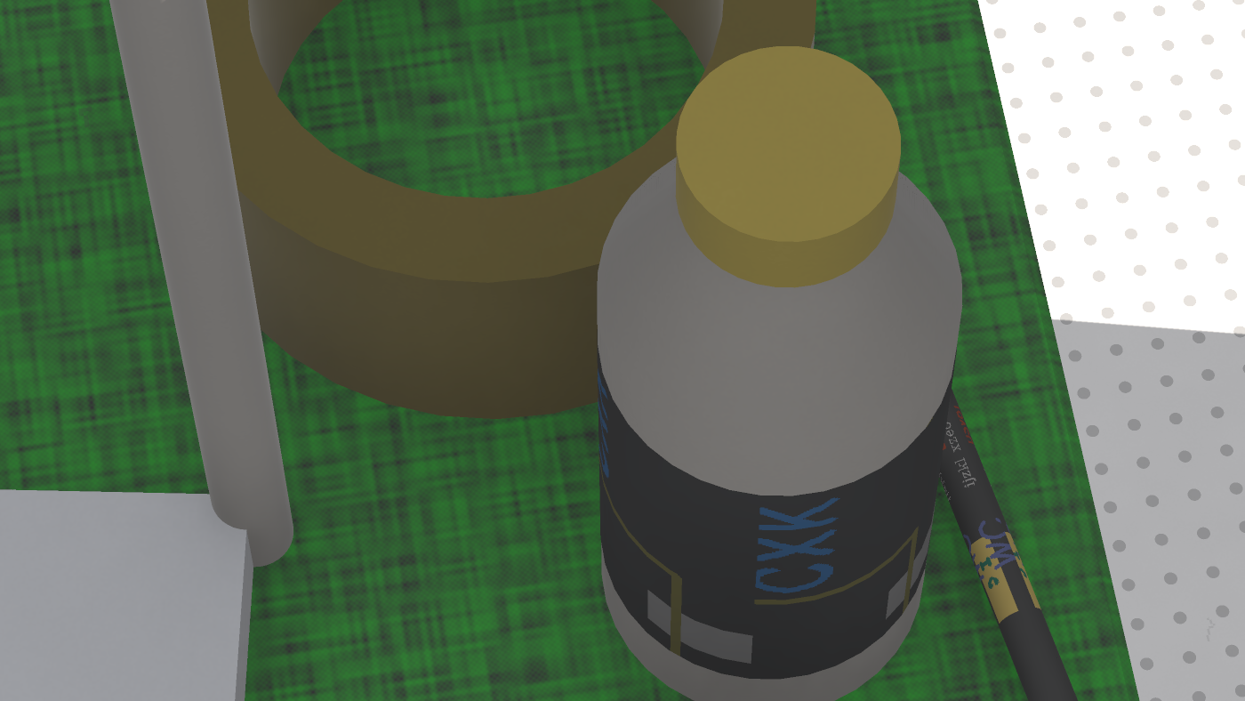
What depth does the camera see the bottle located at <774, 387> at (cm)? Digits only.
61.3
From where this photo was taken, how far away is the spot at pixel <36, 673> (cm)? Digits only.
69.4
The spot at pixel <878, 525> is how far from the camera (cm)? Digits only.
65.3
